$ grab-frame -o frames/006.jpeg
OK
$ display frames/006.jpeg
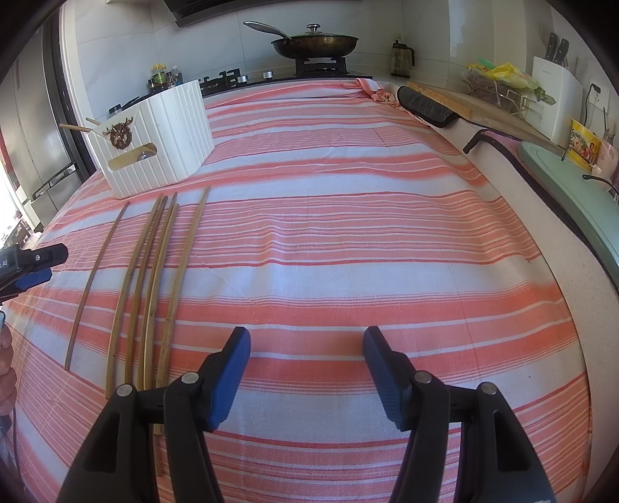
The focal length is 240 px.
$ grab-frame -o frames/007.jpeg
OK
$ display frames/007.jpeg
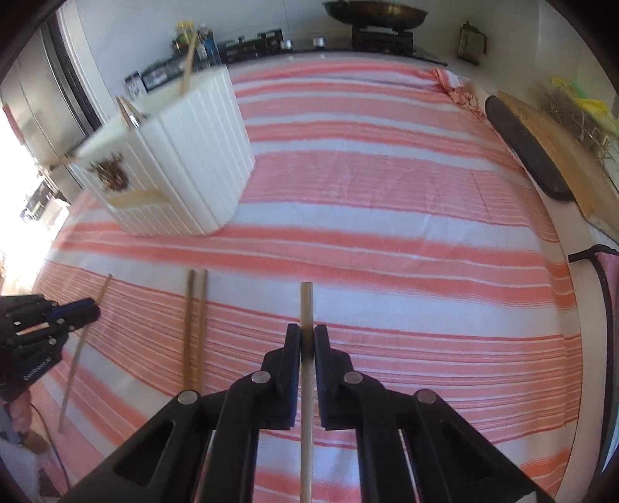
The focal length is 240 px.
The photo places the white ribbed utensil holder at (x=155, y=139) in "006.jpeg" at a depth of 21.2 centimetres.
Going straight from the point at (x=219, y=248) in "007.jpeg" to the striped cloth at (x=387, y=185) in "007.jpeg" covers 16.4 centimetres.
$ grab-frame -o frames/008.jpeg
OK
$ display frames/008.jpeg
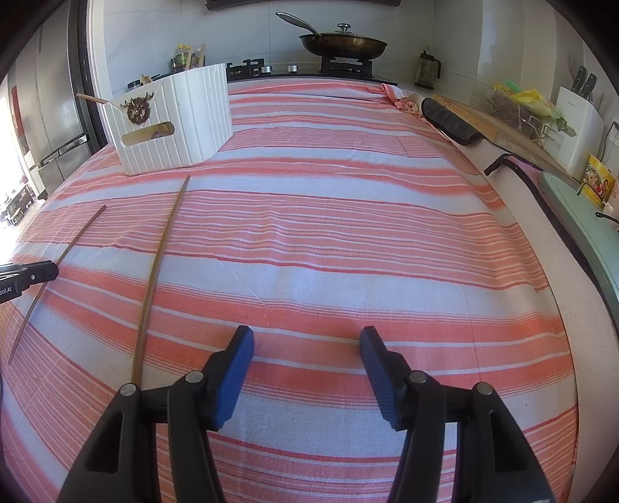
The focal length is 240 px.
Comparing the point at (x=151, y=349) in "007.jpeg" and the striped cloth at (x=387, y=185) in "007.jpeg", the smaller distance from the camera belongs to the point at (x=151, y=349) in "007.jpeg".
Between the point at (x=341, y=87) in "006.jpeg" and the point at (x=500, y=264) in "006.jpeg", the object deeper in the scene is the point at (x=341, y=87) in "006.jpeg".
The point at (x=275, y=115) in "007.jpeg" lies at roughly 31.2 centimetres from the camera.
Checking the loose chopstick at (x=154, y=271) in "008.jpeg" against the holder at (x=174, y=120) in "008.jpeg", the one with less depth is the loose chopstick.
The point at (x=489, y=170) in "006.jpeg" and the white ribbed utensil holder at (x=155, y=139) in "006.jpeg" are 38.7 centimetres apart.
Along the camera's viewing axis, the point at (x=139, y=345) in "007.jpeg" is 16.1 centimetres out.
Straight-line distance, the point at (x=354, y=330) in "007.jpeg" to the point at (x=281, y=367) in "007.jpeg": 8.3 centimetres.
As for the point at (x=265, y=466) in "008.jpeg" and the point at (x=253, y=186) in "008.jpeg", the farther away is the point at (x=253, y=186) in "008.jpeg".
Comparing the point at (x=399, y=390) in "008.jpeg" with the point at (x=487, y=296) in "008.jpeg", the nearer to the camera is the point at (x=399, y=390) in "008.jpeg".
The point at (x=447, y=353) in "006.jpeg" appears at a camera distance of 10.8 centimetres.
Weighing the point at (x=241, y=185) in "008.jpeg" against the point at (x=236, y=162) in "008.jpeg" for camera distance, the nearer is the point at (x=241, y=185) in "008.jpeg".
